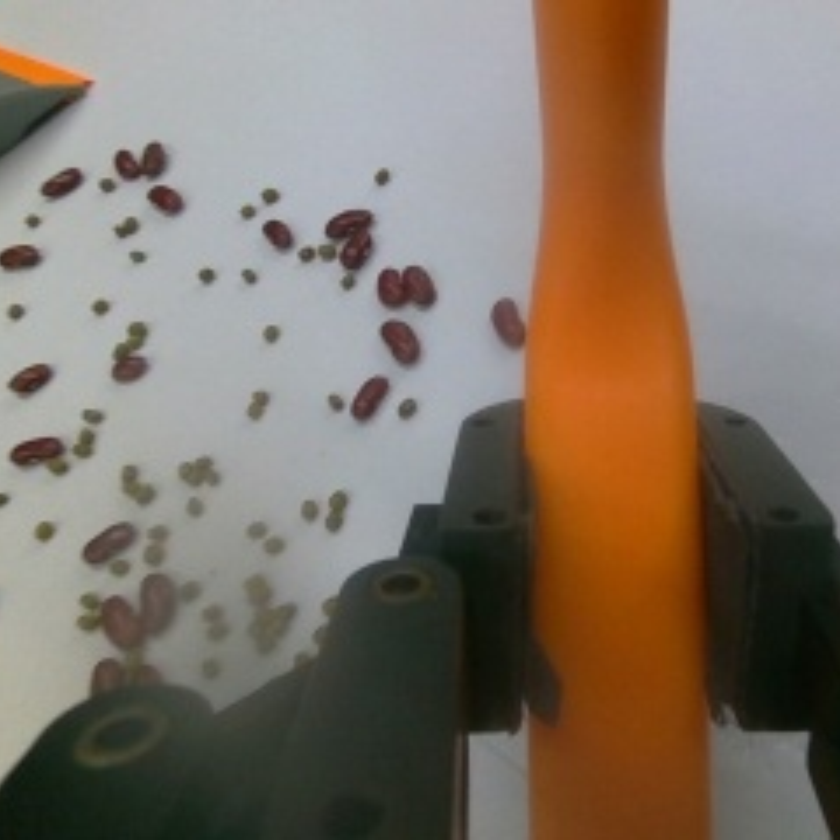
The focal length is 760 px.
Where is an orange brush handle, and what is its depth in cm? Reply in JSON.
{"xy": [621, 775], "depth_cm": 8.0}
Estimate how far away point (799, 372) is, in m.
0.207
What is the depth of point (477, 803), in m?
0.166
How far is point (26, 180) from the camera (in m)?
0.296
